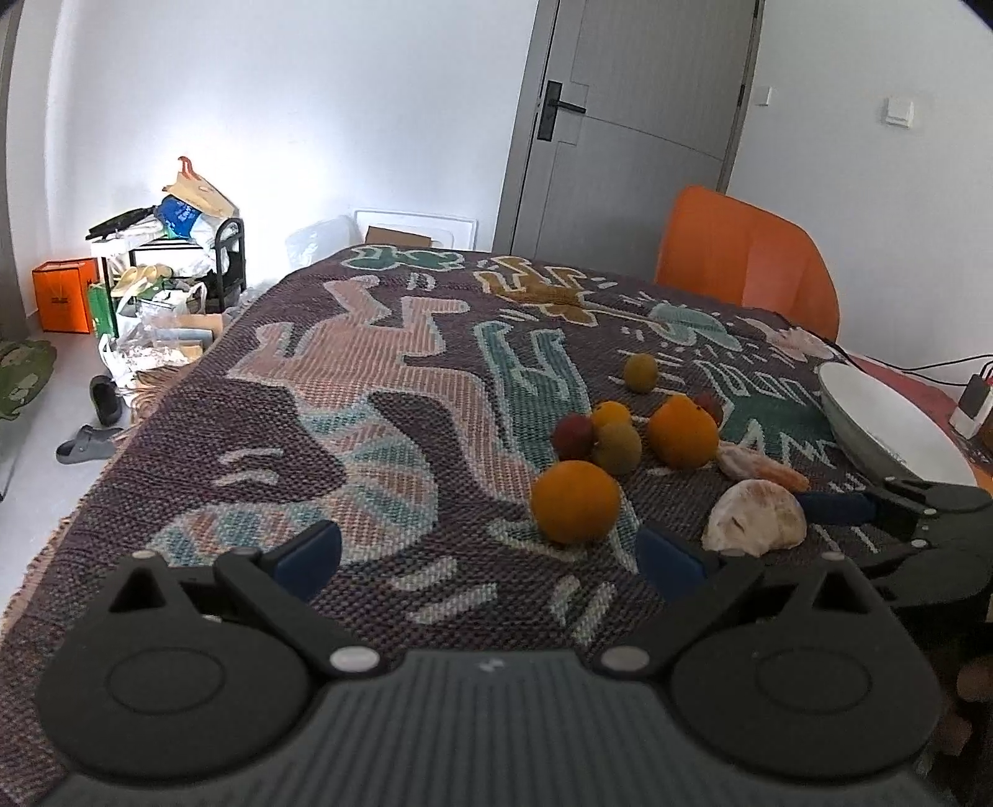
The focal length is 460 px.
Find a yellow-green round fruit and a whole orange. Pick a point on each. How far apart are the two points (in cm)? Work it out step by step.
Yellow-green round fruit: at (639, 368), depth ~ 30.6 cm
Whole orange: at (574, 500), depth ~ 18.2 cm
Offset in the image plane ~ 9.5 cm
Depth offset = 30.6 - 18.2 = 12.4 cm
Straight-line distance = sqrt(offset in the image plane**2 + depth offset**2) = sqrt(9.5**2 + 12.4**2) = 15.6 cm
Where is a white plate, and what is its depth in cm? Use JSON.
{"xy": [880, 429], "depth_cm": 33.9}
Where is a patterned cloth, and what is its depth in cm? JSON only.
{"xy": [391, 393], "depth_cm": 25.7}
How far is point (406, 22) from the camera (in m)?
1.164
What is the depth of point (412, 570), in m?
0.167
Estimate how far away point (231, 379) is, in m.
0.241
